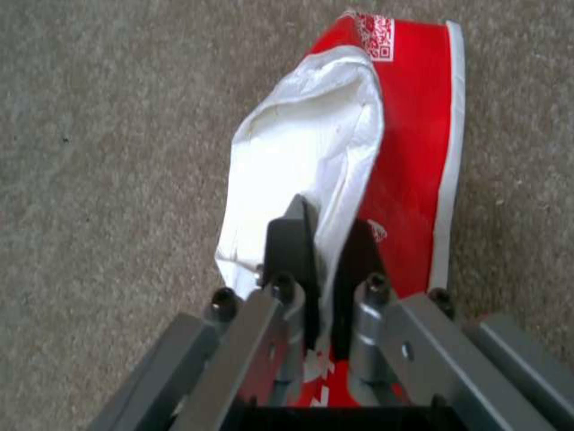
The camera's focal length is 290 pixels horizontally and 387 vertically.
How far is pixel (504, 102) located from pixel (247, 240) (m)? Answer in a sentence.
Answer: The direct distance between pixel (504, 102) and pixel (247, 240) works out to 0.143 metres.
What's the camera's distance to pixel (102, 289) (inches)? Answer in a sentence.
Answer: The camera sees pixel (102, 289) at a depth of 6.2 inches.
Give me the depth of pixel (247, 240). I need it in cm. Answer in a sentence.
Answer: Looking through the camera, pixel (247, 240) is about 13.2 centimetres away.
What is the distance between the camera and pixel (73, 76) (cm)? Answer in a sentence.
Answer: In camera coordinates, pixel (73, 76) has a depth of 19.6 centimetres.
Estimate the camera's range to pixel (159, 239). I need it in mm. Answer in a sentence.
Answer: Along the camera's viewing axis, pixel (159, 239) is 160 millimetres out.
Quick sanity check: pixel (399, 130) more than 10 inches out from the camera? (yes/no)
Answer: no
